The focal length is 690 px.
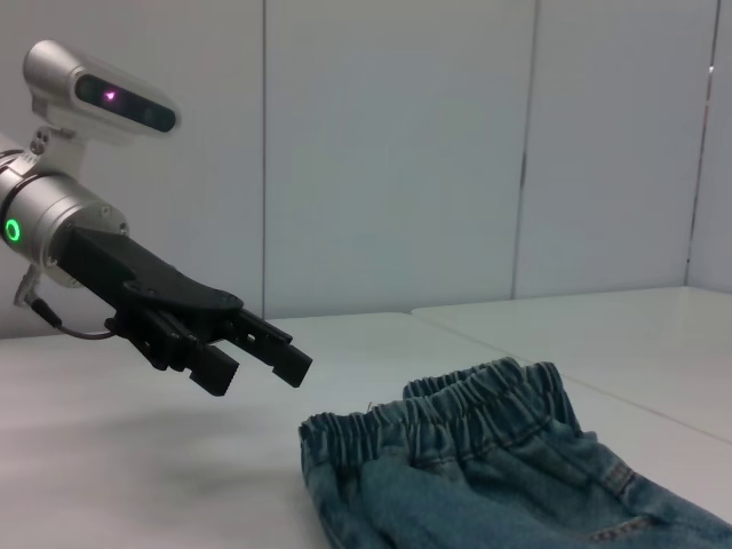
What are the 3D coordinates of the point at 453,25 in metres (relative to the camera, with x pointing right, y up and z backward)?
(0.105, 0.329, -0.913)

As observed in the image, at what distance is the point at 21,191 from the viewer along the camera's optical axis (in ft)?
1.467

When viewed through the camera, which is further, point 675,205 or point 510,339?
point 675,205

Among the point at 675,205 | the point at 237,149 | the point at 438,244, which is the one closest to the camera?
the point at 237,149

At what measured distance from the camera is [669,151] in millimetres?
1146

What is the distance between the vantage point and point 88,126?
0.454 m

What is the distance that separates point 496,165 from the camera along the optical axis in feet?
3.244

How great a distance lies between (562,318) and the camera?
94.2 cm

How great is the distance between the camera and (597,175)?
1083 mm

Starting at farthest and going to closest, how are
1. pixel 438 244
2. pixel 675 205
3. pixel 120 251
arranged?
pixel 675 205 > pixel 438 244 > pixel 120 251

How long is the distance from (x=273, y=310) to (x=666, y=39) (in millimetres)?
749

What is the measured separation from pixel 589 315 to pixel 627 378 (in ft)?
0.942

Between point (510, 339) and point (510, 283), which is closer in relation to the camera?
point (510, 339)

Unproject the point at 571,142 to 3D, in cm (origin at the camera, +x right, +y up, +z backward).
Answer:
(29.7, 20.2, -104.5)

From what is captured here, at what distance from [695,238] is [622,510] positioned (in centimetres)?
96.1

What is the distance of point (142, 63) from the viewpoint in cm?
74.5

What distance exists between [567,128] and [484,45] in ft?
0.632

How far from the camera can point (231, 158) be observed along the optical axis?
81.0 cm

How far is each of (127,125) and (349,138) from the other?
444mm

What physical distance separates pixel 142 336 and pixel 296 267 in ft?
1.590

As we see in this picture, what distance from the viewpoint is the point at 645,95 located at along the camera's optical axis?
1.097 metres

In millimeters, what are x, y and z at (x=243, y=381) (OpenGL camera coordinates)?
(-117, -94, -627)

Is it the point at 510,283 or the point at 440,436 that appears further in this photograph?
the point at 510,283
